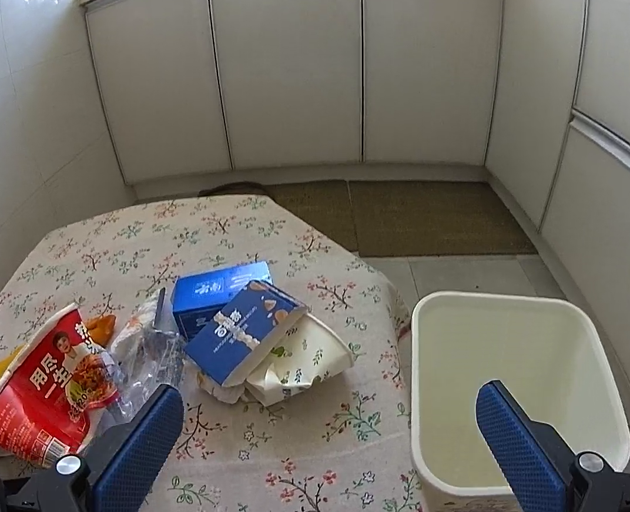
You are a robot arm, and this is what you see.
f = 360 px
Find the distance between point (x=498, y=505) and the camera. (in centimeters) 25.9 centimeters
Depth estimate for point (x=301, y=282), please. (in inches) 16.1 inches
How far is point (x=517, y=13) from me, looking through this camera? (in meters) 0.680 meters
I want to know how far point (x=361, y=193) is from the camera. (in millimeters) 1081 millimeters
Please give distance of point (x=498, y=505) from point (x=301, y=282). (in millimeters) 325 millimeters
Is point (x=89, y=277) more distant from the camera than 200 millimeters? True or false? true
